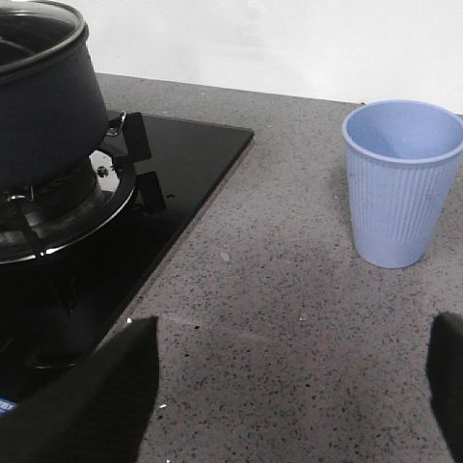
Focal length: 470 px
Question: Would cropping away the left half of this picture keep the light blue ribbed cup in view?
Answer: yes

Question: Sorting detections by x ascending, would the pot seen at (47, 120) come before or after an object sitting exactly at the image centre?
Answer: before

